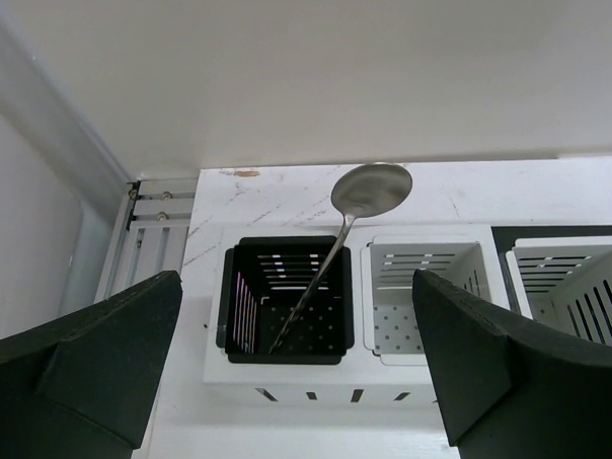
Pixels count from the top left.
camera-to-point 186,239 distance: 0.45 m
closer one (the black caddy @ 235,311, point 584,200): the black caddy @ 235,311
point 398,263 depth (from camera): 0.29 m
